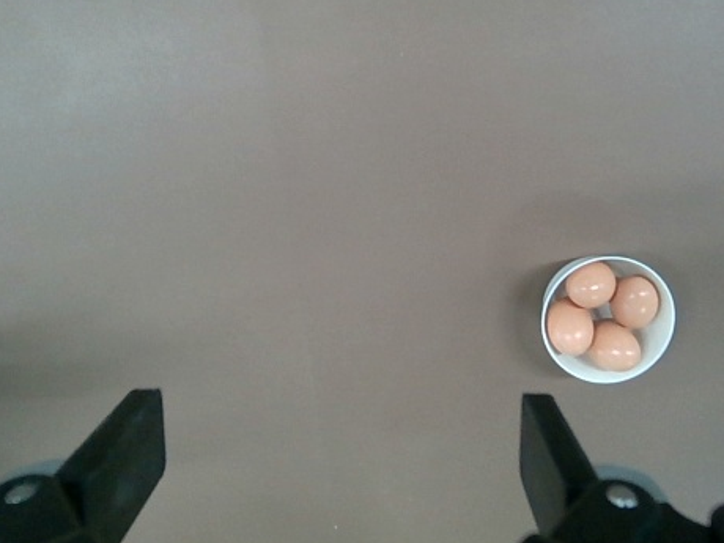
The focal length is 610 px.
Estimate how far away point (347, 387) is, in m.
0.600
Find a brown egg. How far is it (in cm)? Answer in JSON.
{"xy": [567, 323], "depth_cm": 53.5}
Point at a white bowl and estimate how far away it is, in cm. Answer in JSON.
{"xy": [655, 339], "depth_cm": 54.4}
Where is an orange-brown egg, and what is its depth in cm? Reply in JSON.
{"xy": [592, 284], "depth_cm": 52.8}
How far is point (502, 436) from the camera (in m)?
0.602
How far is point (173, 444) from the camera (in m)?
0.614
